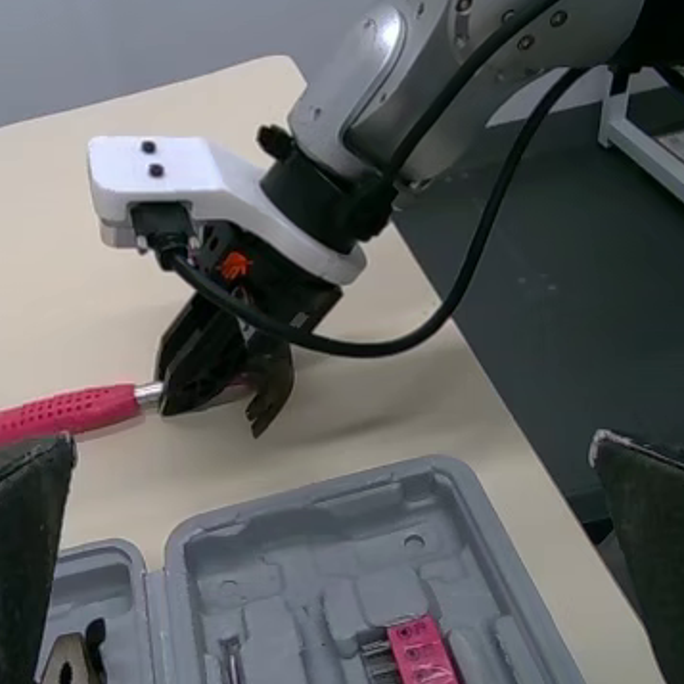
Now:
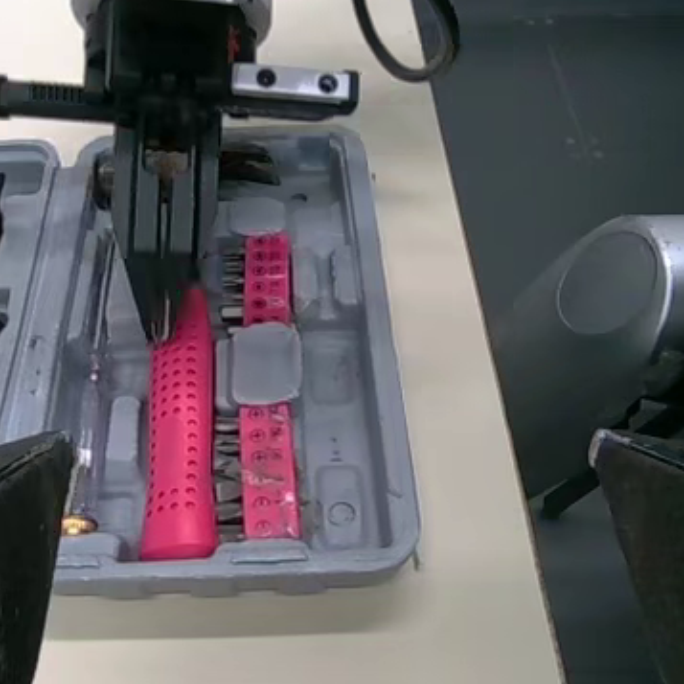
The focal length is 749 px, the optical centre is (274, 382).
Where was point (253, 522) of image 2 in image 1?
out of view
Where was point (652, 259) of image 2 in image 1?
out of view
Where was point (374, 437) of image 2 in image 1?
out of view
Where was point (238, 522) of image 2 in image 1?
out of view
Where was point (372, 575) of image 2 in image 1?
out of view
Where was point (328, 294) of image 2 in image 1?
out of view
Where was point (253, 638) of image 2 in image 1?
out of view
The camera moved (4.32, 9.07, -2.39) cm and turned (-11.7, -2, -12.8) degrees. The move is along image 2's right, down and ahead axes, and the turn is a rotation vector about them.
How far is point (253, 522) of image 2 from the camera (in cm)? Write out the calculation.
In image 1: out of view, so can't triangulate
Depth ≈ 21.3 cm
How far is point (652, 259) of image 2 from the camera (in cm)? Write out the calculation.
In image 1: out of view, so can't triangulate
Depth ≈ 34.6 cm
